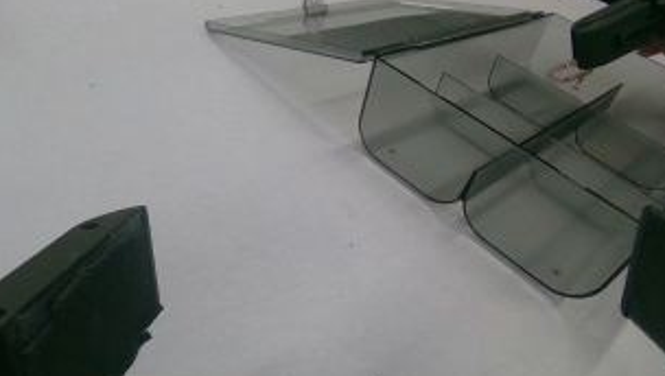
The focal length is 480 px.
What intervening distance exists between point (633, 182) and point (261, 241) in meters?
0.210

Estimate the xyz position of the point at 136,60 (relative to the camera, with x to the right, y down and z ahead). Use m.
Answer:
(-0.099, -0.065, 0.245)

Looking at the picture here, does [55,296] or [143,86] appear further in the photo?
[143,86]

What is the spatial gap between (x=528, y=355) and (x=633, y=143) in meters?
0.196

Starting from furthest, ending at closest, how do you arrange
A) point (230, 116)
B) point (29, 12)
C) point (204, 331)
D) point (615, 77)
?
point (615, 77)
point (29, 12)
point (230, 116)
point (204, 331)

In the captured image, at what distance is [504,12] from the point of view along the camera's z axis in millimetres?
452

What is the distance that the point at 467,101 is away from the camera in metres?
0.285

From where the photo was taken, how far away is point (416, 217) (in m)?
0.198

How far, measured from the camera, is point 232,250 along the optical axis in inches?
6.42

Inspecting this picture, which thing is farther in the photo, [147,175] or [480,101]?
[480,101]

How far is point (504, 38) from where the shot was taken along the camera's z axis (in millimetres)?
277

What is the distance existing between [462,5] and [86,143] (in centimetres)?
36.0

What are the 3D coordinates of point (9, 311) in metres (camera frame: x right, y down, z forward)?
(-0.038, 0.015, 0.056)

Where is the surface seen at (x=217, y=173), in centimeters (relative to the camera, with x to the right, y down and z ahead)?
(-4.6, -0.5, 19.2)

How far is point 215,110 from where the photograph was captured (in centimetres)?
22.5

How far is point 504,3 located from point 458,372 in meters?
0.427

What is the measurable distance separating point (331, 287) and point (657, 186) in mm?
206

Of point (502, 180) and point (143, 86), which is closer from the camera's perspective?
point (502, 180)

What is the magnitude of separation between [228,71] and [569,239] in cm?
18.4

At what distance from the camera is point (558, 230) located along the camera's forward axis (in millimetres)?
170

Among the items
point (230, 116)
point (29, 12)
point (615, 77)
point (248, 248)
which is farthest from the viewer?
point (615, 77)

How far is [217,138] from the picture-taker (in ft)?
0.686

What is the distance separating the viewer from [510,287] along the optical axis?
0.584ft
